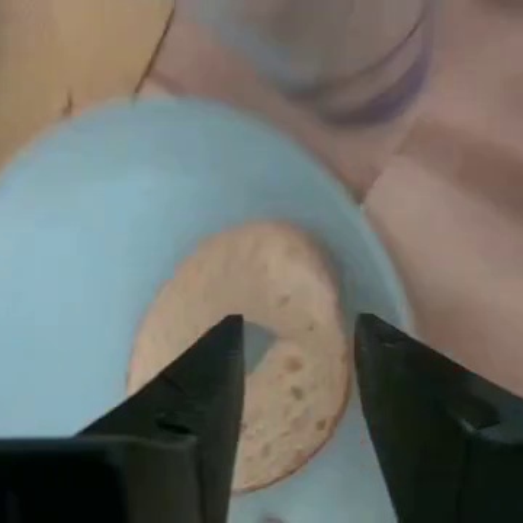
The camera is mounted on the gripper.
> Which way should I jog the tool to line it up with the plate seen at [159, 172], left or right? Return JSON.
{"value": "left"}
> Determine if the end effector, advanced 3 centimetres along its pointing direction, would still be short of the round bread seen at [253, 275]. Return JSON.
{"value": true}
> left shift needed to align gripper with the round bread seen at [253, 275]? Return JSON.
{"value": true}
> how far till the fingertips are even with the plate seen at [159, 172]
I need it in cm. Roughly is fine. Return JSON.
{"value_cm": 14}
